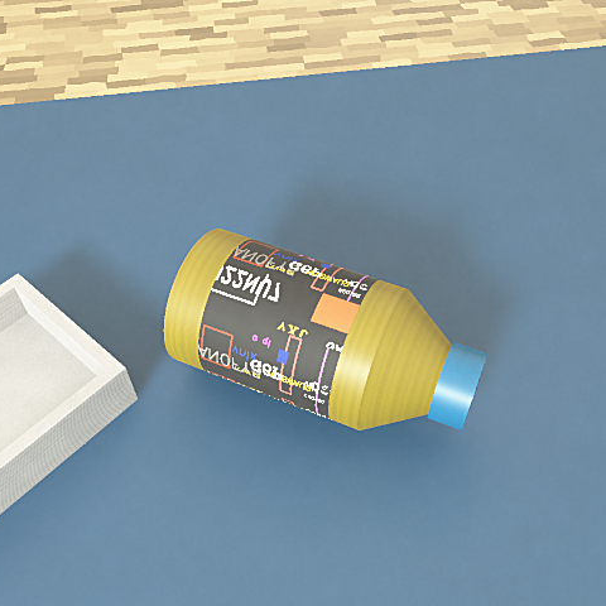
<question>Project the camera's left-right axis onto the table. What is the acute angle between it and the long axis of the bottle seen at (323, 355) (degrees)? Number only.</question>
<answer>24</answer>
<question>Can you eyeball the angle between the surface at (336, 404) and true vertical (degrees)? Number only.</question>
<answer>8</answer>
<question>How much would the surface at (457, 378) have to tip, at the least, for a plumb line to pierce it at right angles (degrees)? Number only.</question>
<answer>23</answer>
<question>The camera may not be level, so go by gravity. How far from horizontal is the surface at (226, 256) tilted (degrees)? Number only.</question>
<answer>3</answer>
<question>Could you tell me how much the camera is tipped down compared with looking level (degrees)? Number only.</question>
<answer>52</answer>
